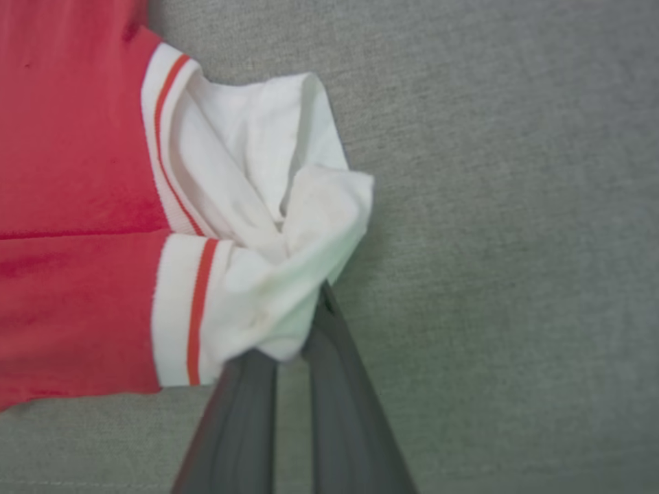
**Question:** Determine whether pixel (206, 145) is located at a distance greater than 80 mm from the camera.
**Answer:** yes

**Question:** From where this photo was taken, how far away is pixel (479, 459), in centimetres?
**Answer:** around 11.3 cm

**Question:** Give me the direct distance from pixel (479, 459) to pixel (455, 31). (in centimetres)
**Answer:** around 14.8 cm

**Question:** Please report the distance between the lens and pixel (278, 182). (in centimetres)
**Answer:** around 10.7 cm

